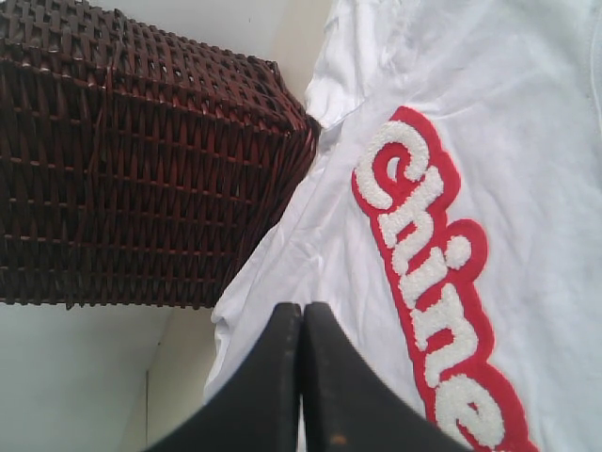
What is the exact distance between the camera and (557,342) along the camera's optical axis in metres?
0.215

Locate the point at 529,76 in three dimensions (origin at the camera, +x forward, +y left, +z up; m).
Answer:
(0.251, -0.123, 0.072)

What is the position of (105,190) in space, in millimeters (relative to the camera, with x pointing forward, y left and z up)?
(449, 186, 19)

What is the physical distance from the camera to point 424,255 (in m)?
0.300

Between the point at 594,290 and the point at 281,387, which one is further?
the point at 594,290

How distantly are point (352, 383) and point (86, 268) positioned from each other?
1.555 feet

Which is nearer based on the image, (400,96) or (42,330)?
(400,96)

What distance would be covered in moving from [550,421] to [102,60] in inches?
16.62

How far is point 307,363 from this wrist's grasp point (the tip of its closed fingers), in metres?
0.023

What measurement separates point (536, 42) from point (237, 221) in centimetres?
34.2

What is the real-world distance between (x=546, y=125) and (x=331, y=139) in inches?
8.77

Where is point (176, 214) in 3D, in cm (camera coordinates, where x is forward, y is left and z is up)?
(48.5, 12.8, -0.4)

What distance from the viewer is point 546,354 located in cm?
22.0

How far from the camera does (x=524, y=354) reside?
0.752 feet

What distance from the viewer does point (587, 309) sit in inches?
8.07

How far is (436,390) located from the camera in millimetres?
274

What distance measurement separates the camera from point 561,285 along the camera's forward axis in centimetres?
21.8

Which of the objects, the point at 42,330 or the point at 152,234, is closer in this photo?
the point at 152,234

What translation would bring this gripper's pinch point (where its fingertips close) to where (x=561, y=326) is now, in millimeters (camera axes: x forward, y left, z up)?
(95, -119, -19)

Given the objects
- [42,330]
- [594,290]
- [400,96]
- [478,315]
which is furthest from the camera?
[42,330]

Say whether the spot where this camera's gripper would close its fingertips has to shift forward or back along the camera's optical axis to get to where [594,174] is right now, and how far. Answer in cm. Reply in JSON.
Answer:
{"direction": "forward", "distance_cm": 9.1}

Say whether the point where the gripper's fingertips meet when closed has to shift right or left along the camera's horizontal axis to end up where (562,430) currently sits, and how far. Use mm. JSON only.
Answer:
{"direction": "right", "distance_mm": 115}

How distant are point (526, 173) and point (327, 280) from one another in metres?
0.199

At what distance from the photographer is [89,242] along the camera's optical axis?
0.476 meters

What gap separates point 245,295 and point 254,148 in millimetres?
165

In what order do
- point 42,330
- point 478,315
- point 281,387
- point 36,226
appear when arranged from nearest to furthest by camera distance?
point 281,387, point 478,315, point 36,226, point 42,330

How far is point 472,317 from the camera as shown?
0.851 ft
